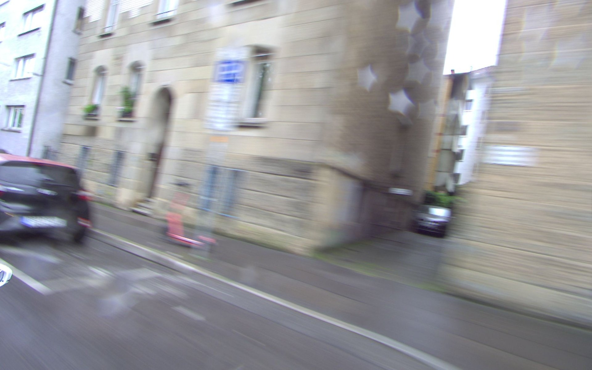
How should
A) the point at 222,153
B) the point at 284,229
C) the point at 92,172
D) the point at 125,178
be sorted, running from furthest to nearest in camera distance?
the point at 92,172
the point at 125,178
the point at 222,153
the point at 284,229

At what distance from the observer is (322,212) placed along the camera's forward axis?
706 centimetres

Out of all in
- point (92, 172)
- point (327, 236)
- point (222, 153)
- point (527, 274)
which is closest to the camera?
point (527, 274)

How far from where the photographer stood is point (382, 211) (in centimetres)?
1129

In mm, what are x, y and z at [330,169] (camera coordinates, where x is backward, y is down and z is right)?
(-7272, -550, 783)

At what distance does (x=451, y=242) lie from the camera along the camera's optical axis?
14.0 meters

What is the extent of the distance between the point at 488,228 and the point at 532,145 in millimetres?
1393

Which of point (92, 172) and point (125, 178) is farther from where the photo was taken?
point (92, 172)

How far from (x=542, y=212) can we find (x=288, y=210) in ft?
14.9

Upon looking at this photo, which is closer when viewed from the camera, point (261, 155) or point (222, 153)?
point (261, 155)

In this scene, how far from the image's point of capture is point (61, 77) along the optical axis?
15.6m

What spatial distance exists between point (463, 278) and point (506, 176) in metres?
1.72

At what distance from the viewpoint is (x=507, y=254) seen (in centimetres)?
475

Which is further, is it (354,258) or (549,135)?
(354,258)

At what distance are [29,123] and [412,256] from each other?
1916cm

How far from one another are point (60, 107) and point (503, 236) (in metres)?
19.6

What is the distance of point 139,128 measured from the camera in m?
10.5

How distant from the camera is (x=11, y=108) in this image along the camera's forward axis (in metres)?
17.6

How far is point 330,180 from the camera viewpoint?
722 centimetres

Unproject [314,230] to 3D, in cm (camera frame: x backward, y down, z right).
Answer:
(-686, 81, 39)

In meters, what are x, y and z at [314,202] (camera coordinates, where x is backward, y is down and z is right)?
(-6.68, 0.20, 0.37)

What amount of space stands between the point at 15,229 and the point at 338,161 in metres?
6.33

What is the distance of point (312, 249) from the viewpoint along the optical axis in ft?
22.4
